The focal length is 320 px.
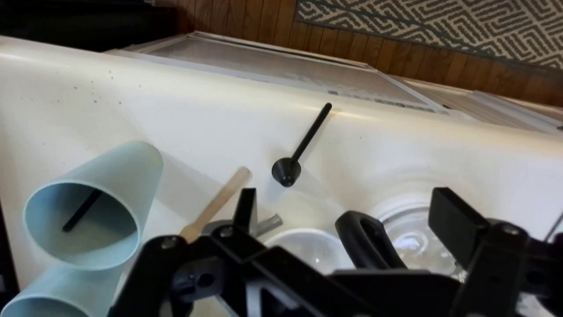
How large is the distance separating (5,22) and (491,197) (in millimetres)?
663

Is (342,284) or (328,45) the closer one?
(342,284)

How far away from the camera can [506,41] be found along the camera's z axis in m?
1.246

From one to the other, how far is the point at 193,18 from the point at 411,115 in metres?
1.023

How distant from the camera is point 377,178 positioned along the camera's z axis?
0.421m

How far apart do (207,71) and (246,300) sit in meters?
0.307

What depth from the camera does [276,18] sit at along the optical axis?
117.1 cm

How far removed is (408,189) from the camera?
43.0 centimetres

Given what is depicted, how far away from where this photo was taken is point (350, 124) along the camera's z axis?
0.385 meters

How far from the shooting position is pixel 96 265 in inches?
10.97

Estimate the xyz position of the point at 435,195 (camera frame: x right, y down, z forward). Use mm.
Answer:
(73, 17, 155)

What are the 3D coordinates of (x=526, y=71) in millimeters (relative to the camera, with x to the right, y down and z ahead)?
(980, -358, 1304)

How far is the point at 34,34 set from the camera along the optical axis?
44.5 centimetres

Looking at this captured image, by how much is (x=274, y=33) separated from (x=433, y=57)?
0.622 metres

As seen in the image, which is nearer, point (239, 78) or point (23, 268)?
point (239, 78)

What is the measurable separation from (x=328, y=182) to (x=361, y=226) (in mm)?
86

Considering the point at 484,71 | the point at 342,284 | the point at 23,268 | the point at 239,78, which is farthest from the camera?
the point at 484,71

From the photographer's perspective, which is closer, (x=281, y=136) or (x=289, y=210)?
(x=281, y=136)

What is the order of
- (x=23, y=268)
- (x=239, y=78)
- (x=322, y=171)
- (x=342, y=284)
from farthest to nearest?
(x=23, y=268) > (x=322, y=171) > (x=239, y=78) > (x=342, y=284)

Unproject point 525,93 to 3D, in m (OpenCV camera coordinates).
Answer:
(1.003, -0.280, 1.340)

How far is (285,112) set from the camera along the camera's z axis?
0.374 metres

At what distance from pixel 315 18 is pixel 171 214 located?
3.235 ft

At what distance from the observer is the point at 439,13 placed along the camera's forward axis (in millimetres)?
1190
